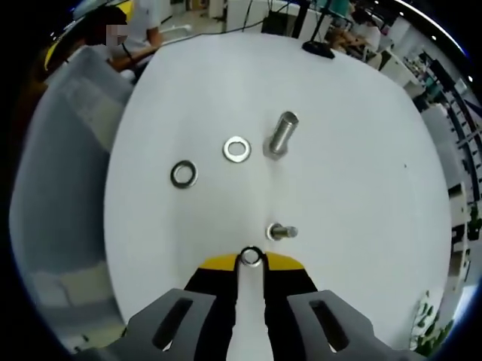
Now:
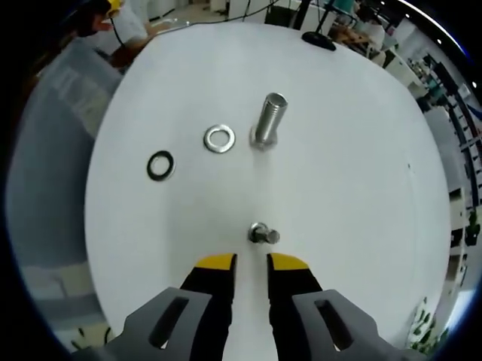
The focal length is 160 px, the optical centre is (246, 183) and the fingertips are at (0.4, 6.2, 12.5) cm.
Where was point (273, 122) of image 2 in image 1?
[285, 135]
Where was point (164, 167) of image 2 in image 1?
[187, 176]
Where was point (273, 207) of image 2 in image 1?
[287, 210]
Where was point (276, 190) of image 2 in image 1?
[289, 194]
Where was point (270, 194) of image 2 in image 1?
[284, 198]
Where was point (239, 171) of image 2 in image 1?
[255, 178]
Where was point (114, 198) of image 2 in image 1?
[136, 204]
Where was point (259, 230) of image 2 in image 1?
[276, 229]
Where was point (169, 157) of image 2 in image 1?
[192, 166]
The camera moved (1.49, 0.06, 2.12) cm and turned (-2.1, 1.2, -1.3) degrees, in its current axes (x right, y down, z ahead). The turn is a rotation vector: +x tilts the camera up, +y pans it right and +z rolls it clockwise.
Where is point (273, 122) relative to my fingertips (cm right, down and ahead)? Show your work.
Same point in image 1: (285, 135)
Lens distortion: too large to triangulate
Estimated depth ≈ 13.1 cm
Right of the camera ≈ 2.3 cm
Down from the camera ≈ -5.4 cm
From the fingertips = (right, down, depth) − fingertips = (2.3, -5.4, 13.1) − (0.4, 6.2, 12.5) = (1.9, -11.6, 0.6) cm
Between the fingers? no
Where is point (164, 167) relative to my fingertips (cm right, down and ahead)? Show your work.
Same point in image 1: (187, 176)
Lens distortion: too large to triangulate
Estimated depth ≈ 15.7 cm
Right of the camera ≈ -8.9 cm
Down from the camera ≈ -1.7 cm
From the fingertips = (right, down, depth) − fingertips = (-8.9, -1.7, 15.7) − (0.4, 6.2, 12.5) = (-9.3, -7.9, 3.2) cm
Between the fingers? no
